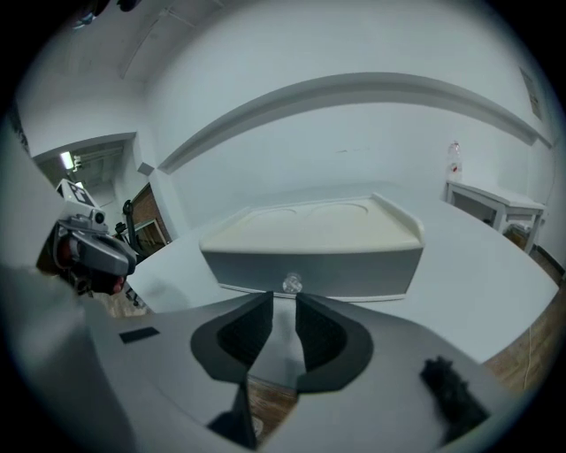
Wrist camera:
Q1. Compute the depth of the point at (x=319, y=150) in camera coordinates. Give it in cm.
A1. 88.1 cm

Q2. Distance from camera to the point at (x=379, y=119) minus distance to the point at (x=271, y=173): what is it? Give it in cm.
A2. -43.7 cm

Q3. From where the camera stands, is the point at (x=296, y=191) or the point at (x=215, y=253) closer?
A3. the point at (x=215, y=253)

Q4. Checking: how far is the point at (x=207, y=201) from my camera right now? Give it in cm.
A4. 148.7 cm

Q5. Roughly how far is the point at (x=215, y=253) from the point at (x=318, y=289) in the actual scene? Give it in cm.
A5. 11.9 cm

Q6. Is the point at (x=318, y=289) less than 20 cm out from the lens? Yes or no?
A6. yes

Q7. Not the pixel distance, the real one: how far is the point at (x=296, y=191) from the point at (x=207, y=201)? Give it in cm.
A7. 115.9 cm

